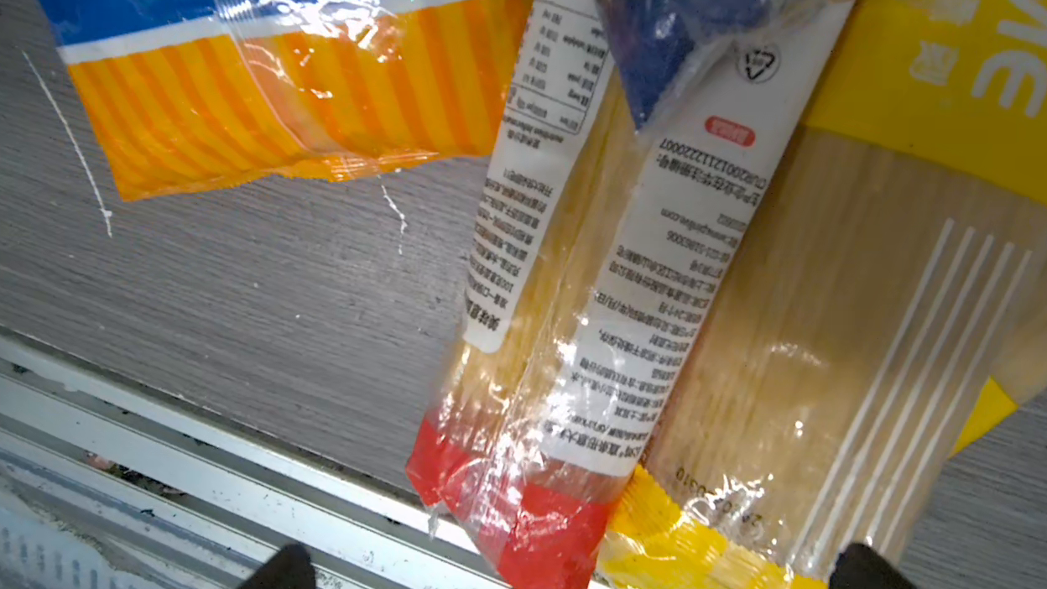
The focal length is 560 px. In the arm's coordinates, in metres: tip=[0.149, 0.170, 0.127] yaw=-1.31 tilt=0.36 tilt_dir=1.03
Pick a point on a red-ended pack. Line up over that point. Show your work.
Red-ended pack: pixel (532, 351)
Spot straight below the gripper: (631, 391)
Gap right in the image ≈ -0.028 m
Gap up in the image ≈ 0.009 m
Image right, in the arm's axes = (cos(yaw), sin(yaw)) = (cos(-1.31), sin(-1.31)) = (0.258, -0.966)
Image up, in the arm's axes = (-sin(yaw), cos(yaw)) = (0.966, 0.258)
Move = gap right × image right + gap up × image up = -0.028 × (0.258, -0.966) + 0.009 × (0.966, 0.258) = (0.001, 0.029) m
Target = tip + move = (0.149, 0.170) + (0.001, 0.029) = (0.150, 0.199) m
Length of the move = √(0.001² + 0.029²) = 0.029 m
Lined up already (within 0.02 m)? 0.029 ≥ 0.02, so no
